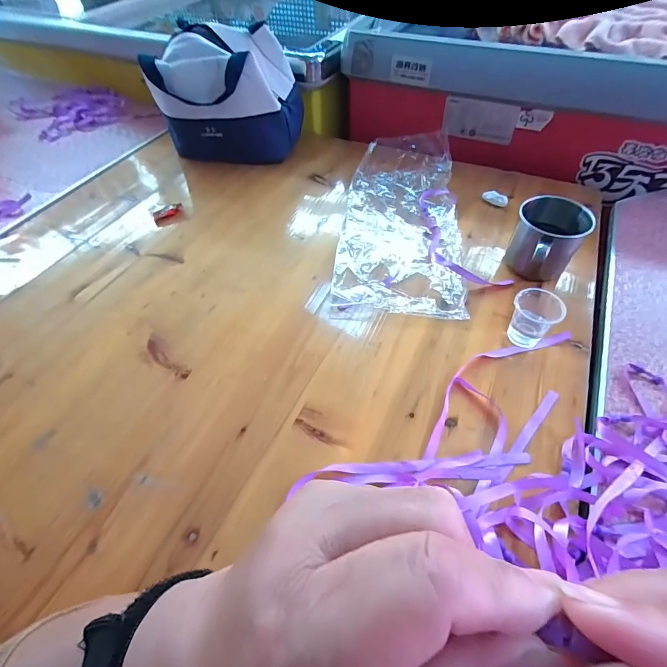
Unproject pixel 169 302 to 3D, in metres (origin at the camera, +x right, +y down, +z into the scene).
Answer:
(-0.216, -0.041, 0.501)

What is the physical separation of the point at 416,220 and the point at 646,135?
428 millimetres

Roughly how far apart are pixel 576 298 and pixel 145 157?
786 millimetres

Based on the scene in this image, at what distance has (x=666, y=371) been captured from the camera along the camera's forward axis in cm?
41.0

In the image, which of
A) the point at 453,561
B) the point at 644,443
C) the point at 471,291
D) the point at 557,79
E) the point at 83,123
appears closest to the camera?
the point at 453,561

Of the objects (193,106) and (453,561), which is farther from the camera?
(193,106)

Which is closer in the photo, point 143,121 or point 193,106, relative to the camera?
point 193,106

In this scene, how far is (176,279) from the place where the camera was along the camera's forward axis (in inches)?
20.70

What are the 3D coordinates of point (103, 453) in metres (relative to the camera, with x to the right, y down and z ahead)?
(-0.226, 0.118, 0.373)

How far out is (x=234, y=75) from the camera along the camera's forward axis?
60.0 centimetres

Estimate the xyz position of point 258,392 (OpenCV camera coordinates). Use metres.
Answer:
(-0.081, 0.064, 0.409)

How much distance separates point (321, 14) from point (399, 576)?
9.387 feet

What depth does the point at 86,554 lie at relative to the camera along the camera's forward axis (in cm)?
32.0

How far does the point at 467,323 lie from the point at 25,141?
985 millimetres

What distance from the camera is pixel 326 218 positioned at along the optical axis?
1.952 feet

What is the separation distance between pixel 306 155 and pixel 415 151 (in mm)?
213

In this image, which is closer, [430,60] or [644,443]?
[644,443]

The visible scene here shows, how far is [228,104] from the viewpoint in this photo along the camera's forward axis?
628 millimetres

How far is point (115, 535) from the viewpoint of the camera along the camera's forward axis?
1.078 ft

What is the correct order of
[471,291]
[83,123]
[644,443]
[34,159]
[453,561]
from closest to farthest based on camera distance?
[453,561] < [644,443] < [471,291] < [34,159] < [83,123]

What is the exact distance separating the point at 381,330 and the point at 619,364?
10.28 inches

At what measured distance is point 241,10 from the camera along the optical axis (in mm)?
2051

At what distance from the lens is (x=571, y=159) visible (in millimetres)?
704
